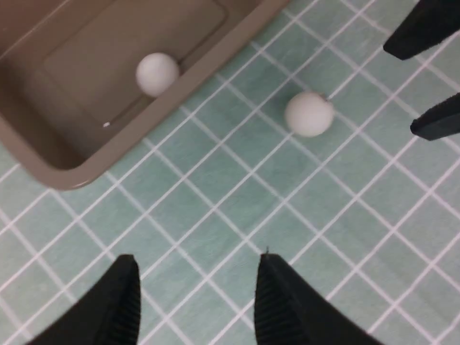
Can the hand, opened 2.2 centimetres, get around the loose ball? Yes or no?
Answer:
no
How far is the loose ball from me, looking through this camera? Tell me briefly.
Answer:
The loose ball lies at roughly 35.5 centimetres from the camera.
